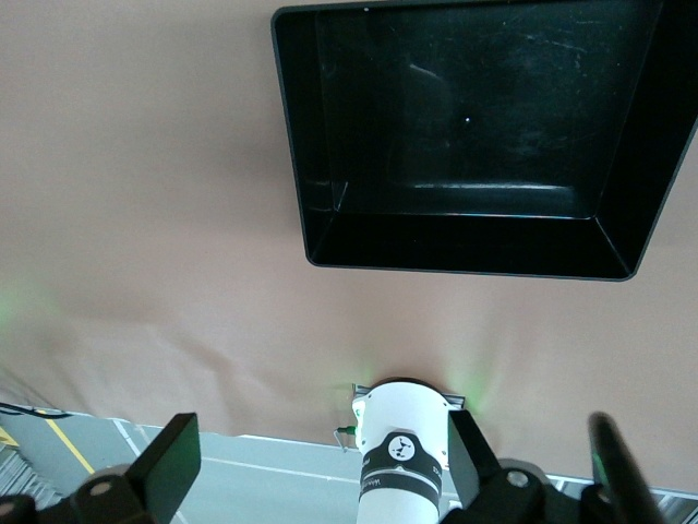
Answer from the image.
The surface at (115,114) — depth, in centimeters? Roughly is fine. ~50 cm
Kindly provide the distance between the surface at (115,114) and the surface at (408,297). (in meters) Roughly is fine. ~0.44 m
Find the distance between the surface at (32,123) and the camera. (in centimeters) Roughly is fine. ~53 cm
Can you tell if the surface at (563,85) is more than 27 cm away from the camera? yes
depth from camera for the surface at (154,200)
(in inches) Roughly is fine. ~22 in
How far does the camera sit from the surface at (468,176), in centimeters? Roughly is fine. ~47 cm
